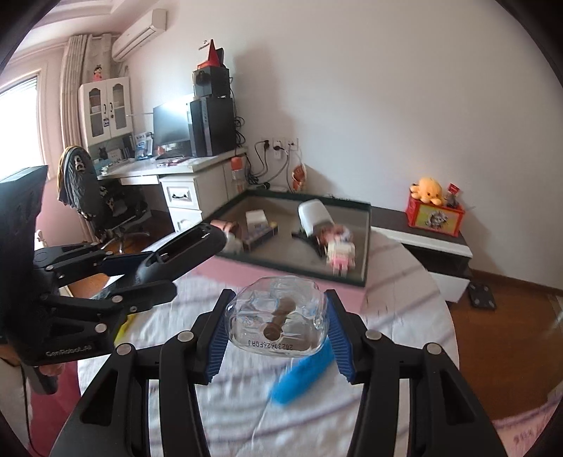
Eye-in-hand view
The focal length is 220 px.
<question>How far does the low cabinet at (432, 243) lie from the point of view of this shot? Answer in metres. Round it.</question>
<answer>0.89 metres or so.</answer>
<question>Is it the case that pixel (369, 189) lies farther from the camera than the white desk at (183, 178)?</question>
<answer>yes</answer>
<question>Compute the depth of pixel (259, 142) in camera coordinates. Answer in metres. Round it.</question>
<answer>Around 1.32 metres.</answer>
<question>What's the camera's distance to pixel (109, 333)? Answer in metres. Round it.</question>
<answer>The camera is 0.09 metres from pixel (109, 333).</answer>
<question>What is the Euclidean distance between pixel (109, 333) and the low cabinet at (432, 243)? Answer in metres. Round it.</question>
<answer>My estimate is 1.20 metres.</answer>
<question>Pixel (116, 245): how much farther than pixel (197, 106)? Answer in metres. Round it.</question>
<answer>It's 0.68 metres deeper.</answer>
